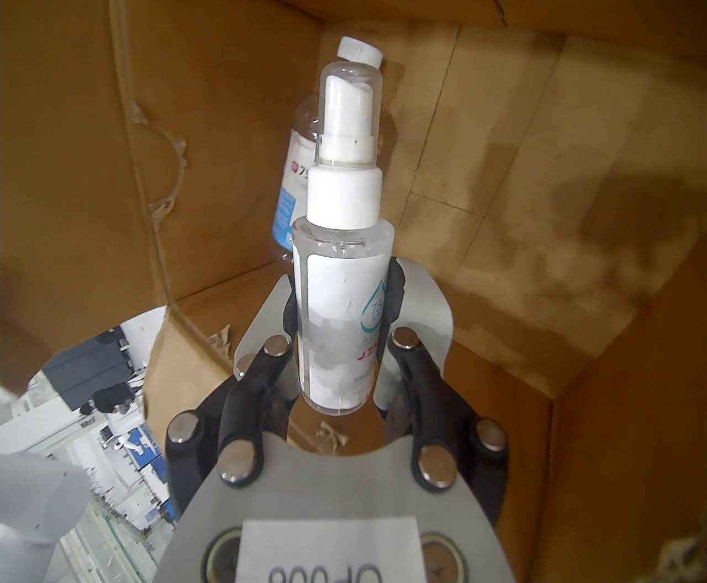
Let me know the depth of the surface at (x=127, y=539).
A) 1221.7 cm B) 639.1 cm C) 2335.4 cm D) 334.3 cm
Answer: D)
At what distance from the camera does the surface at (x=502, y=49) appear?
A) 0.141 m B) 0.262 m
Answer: A)
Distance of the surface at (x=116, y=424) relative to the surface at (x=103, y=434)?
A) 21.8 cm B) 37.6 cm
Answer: B)
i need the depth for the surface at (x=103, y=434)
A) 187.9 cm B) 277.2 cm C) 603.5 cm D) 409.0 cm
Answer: D)
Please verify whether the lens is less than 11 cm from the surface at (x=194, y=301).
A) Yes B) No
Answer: B)
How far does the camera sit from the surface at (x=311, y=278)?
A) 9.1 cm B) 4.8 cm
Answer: A)
